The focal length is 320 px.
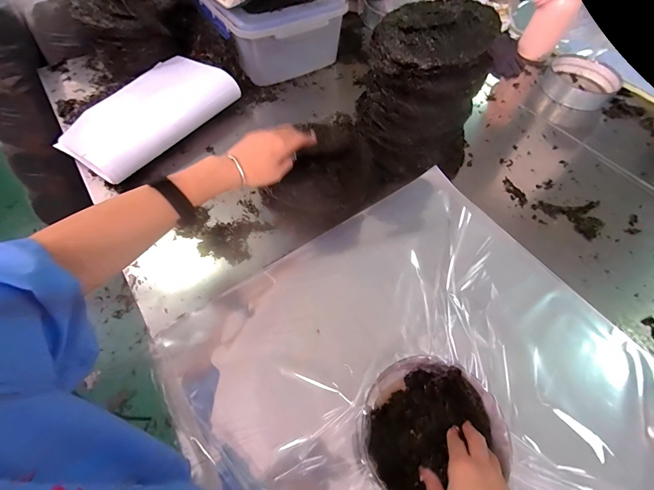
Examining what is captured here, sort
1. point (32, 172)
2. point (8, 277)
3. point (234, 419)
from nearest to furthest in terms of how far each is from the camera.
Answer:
1. point (8, 277)
2. point (234, 419)
3. point (32, 172)

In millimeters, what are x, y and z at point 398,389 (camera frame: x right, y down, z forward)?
(101, 205, 456)

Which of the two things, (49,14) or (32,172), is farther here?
(32,172)

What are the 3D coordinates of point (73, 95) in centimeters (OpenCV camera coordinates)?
(-62.6, -37.1, 79.6)

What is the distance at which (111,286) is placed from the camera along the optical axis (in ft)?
3.963

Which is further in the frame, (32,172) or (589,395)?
(32,172)

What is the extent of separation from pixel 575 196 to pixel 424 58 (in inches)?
17.32

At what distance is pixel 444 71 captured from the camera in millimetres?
537

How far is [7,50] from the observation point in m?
0.821

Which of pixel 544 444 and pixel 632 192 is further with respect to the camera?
pixel 632 192

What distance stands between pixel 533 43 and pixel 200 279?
3.587ft

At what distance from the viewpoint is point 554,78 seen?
0.874 metres

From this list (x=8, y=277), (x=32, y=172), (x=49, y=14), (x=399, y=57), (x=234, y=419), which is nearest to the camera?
(x=8, y=277)

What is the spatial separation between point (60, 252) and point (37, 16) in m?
0.871

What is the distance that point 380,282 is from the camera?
1.944ft

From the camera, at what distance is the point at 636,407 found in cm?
46.4

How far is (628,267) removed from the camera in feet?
1.928

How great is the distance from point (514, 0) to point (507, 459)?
52.09 inches

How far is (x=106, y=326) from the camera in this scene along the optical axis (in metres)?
1.134

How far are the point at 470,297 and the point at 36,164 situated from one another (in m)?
1.354

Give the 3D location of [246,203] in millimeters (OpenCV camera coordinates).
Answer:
(-157, -82, 627)

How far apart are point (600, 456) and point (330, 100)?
2.743ft

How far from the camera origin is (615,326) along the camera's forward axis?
1.744ft
